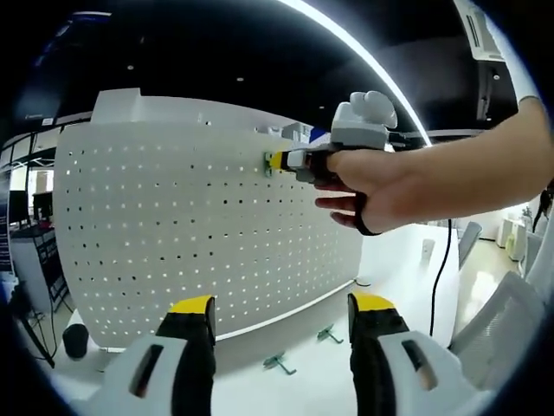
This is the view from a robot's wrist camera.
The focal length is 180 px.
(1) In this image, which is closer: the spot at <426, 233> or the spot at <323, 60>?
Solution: spot at <426, 233>
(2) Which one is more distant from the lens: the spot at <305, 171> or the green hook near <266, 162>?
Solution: green hook near <266, 162>
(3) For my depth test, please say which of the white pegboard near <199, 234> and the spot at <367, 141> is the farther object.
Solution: white pegboard near <199, 234>
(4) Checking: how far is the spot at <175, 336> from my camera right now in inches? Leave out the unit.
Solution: 2.1
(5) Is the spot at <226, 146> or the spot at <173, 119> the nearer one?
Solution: spot at <226, 146>
